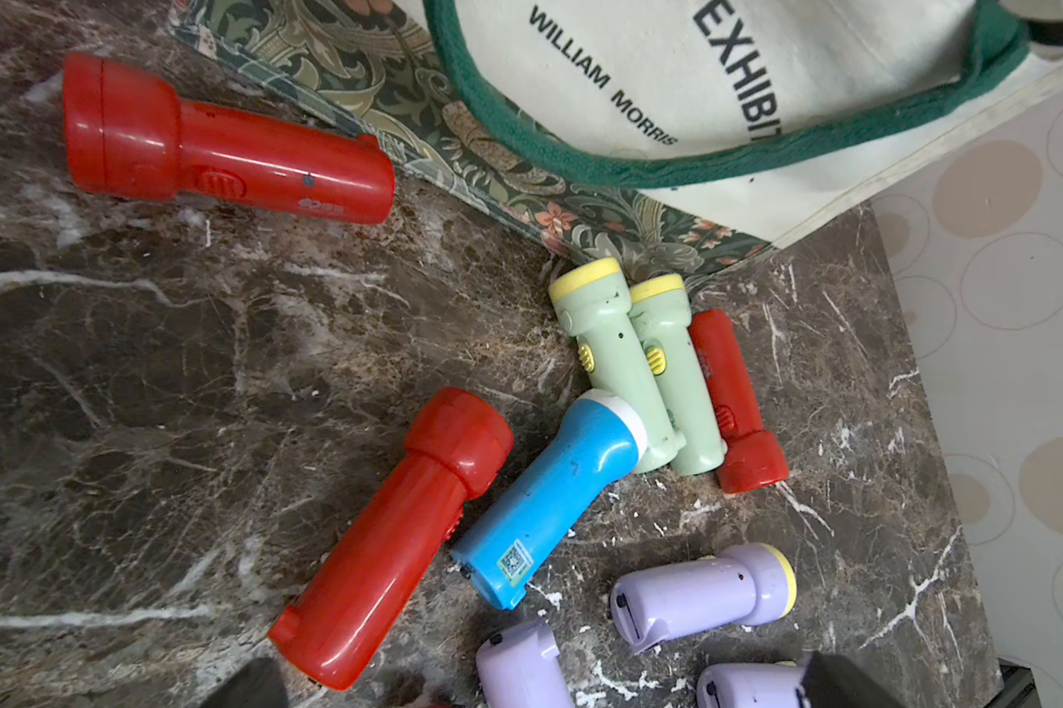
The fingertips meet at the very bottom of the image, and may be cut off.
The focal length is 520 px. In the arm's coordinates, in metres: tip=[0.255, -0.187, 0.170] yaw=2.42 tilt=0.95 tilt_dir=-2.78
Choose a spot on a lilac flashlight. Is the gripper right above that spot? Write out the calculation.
Lilac flashlight: at (676, 599)
Going straight down, the gripper lands at: (357, 635)
Offset right in the picture ≈ 0.168 m
Offset up in the picture ≈ 0.008 m
Picture right, in the arm's axes = (cos(yaw), sin(yaw)) = (cos(2.42), sin(2.42)) = (-0.751, 0.661)
Picture up, in the arm's axes = (-sin(yaw), cos(yaw)) = (-0.661, -0.751)
Move = offset right × picture right + offset up × picture up = 0.168 × (-0.751, 0.661) + 0.008 × (-0.661, -0.751) = (-0.131, 0.105) m
Target = tip + move = (0.255, -0.187) + (-0.131, 0.105) = (0.124, -0.082) m
Length of the move = √((-0.131)² + 0.105²) = 0.168 m
Lined up (within 0.02 m)? 0.168 ≥ 0.02, so no
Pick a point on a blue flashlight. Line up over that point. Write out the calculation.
Blue flashlight: at (599, 445)
Going straight down, the gripper lands at: (357, 635)
Offset right in the picture ≈ 0.113 m
Offset up in the picture ≈ 0.081 m
Picture right, in the arm's axes = (cos(yaw), sin(yaw)) = (cos(2.42), sin(2.42)) = (-0.751, 0.661)
Picture up, in the arm's axes = (-sin(yaw), cos(yaw)) = (-0.661, -0.751)
Move = offset right × picture right + offset up × picture up = 0.113 × (-0.751, 0.661) + 0.081 × (-0.661, -0.751) = (-0.138, 0.014) m
Target = tip + move = (0.255, -0.187) + (-0.138, 0.014) = (0.117, -0.173) m
Length of the move = √((-0.138)² + 0.014²) = 0.139 m
Lined up to begin with (within 0.02 m)? 0.139 ≥ 0.02, so no
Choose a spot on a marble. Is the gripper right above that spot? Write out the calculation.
Marble: at (118, 393)
Going straight down, the gripper lands at: (357, 635)
Offset right in the picture ≈ -0.091 m
Offset up in the picture ≈ 0.082 m
Picture right, in the arm's axes = (cos(yaw), sin(yaw)) = (cos(2.42), sin(2.42)) = (-0.751, 0.661)
Picture up, in the arm's axes = (-sin(yaw), cos(yaw)) = (-0.661, -0.751)
Move = offset right × picture right + offset up × picture up = -0.091 × (-0.751, 0.661) + 0.082 × (-0.661, -0.751) = (0.014, -0.122) m
Target = tip + move = (0.255, -0.187) + (0.014, -0.122) = (0.269, -0.309) m
Length of the move = √(0.014² + (-0.122)²) = 0.123 m
Lined up (within 0.02 m)? 0.123 ≥ 0.02, so no
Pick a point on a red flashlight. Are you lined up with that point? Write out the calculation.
Red flashlight: at (149, 145)
Going straight down, the gripper lands at: (357, 635)
Offset right in the picture ≈ -0.095 m
Offset up in the picture ≈ 0.161 m
Picture right, in the arm's axes = (cos(yaw), sin(yaw)) = (cos(2.42), sin(2.42)) = (-0.751, 0.661)
Picture up, in the arm's axes = (-sin(yaw), cos(yaw)) = (-0.661, -0.751)
Move = offset right × picture right + offset up × picture up = -0.095 × (-0.751, 0.661) + 0.161 × (-0.661, -0.751) = (-0.035, -0.184) m
Target = tip + move = (0.255, -0.187) + (-0.035, -0.184) = (0.220, -0.371) m
Length of the move = √((-0.035)² + (-0.184)²) = 0.187 m
Lined up (within 0.02 m)? 0.187 ≥ 0.02, so no
